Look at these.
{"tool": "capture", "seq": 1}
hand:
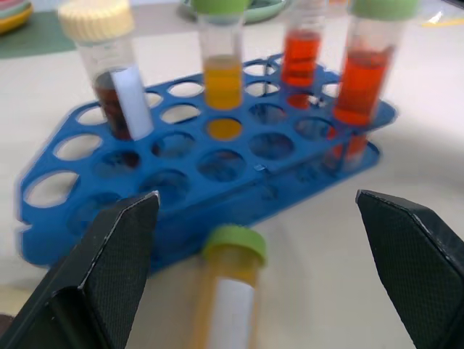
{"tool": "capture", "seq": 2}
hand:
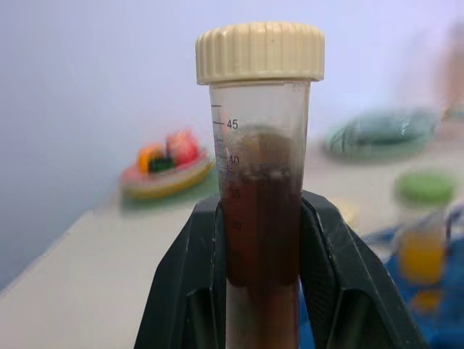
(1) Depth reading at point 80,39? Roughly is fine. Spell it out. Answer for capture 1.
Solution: fourteen centimetres
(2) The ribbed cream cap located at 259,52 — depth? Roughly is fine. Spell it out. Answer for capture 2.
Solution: six centimetres
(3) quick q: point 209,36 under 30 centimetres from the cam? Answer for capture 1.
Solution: yes
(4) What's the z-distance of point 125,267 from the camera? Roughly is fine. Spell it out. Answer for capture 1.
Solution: seven centimetres
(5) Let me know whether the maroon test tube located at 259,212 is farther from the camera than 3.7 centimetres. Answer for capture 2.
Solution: yes
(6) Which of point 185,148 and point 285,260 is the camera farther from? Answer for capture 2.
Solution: point 185,148
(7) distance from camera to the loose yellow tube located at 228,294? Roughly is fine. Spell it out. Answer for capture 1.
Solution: thirteen centimetres
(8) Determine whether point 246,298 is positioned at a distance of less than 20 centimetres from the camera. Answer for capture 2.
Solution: yes
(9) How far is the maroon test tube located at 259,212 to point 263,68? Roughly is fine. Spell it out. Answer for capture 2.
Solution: four centimetres
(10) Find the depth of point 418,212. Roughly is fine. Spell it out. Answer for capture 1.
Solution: seven centimetres
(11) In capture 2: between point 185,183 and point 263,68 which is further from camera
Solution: point 185,183
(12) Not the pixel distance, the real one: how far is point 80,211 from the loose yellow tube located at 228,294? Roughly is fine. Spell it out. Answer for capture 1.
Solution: nine centimetres
